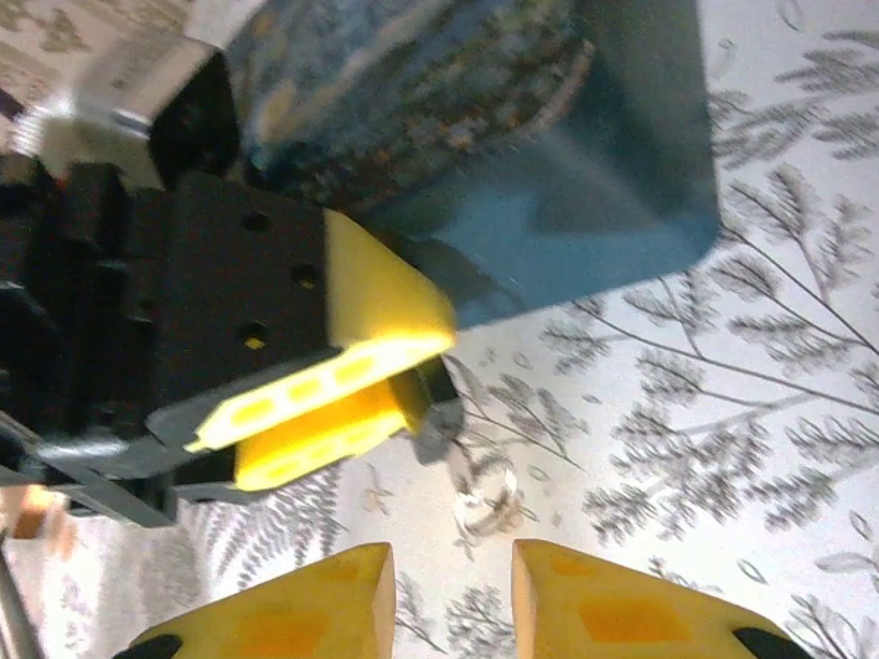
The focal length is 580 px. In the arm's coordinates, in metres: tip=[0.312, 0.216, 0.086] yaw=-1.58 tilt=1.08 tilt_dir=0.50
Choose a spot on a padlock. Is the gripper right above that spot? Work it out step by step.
Padlock: at (430, 416)
Where the gripper would land: (646, 582)
Gap right in the image: about -0.025 m
Gap up in the image: about 0.037 m
Image right, in the arm's axes = (cos(yaw), sin(yaw)) = (cos(-1.58), sin(-1.58)) = (-0.009, -1.000)
Image up, in the arm's axes = (-sin(yaw), cos(yaw)) = (1.000, -0.009)
Move = gap right * image right + gap up * image up = -0.025 * (-0.009, -1.000) + 0.037 * (1.000, -0.009) = (0.037, 0.025) m
New position = tip + move = (0.312, 0.216) + (0.037, 0.025) = (0.349, 0.241) m
Length of the move = sqrt(0.037^2 + 0.025^2) = 0.045 m
Lined up (within 0.02 m)? 0.045 >= 0.02, so no
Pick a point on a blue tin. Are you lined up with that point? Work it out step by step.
Blue tin: at (559, 147)
Where the gripper would land: (646, 582)
Gap right in the image: about 0.028 m (measured in the arm's xy plane; from this camera angle, the point appears left of the landing spot)
Gap up in the image: about 0.072 m
Image right, in the arm's axes = (cos(yaw), sin(yaw)) = (cos(-1.58), sin(-1.58)) = (-0.009, -1.000)
Image up, in the arm's axes = (-sin(yaw), cos(yaw)) = (1.000, -0.009)
Move = gap right * image right + gap up * image up = 0.028 * (-0.009, -1.000) + 0.072 * (1.000, -0.009) = (0.072, -0.029) m
New position = tip + move = (0.312, 0.216) + (0.072, -0.029) = (0.384, 0.187) m
Length of the move = sqrt(0.072^2 + (-0.029)^2) = 0.078 m
Lined up (within 0.02 m)? 0.078 >= 0.02, so no
